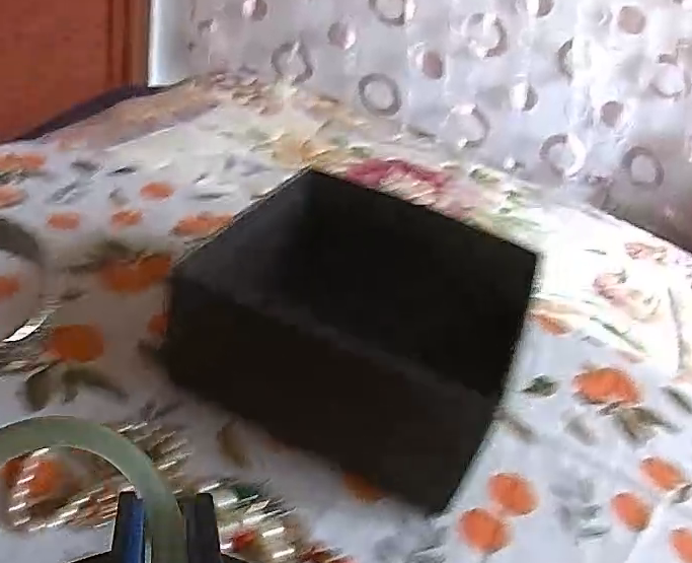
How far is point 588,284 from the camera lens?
41.00 inches

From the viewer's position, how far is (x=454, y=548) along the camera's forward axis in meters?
0.211

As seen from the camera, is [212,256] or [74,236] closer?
[212,256]

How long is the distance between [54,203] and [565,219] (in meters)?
1.111

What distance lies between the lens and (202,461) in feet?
0.716

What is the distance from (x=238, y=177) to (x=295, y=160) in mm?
169

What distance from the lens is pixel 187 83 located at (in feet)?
4.586

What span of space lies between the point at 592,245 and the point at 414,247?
987mm

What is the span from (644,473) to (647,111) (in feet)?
6.324

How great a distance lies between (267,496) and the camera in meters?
0.211

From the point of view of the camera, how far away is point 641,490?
25.7 centimetres

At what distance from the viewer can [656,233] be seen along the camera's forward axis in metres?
2.007

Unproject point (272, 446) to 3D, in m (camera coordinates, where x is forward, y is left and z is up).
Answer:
(0.232, 0.027, -0.063)

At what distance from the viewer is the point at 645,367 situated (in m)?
0.341

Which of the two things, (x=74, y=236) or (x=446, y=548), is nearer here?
(x=446, y=548)

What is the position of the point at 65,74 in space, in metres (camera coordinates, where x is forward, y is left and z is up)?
(1.155, 0.552, 0.447)

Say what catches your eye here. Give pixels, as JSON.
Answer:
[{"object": "silver bangle", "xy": [7, 326]}, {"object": "black box", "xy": [347, 331]}]

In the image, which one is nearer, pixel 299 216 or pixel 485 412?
pixel 485 412
